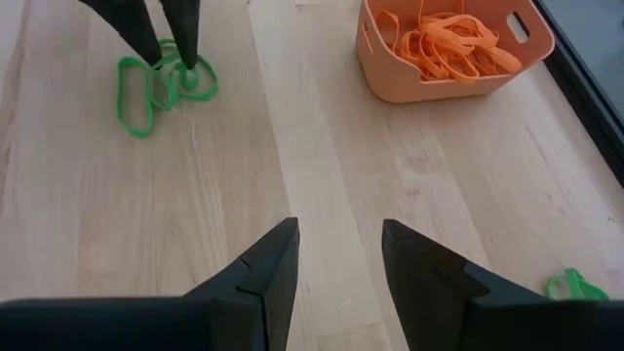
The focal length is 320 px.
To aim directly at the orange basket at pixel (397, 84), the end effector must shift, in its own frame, up.
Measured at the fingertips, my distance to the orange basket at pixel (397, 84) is 0.177 m.
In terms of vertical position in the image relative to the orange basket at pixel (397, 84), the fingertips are further down.
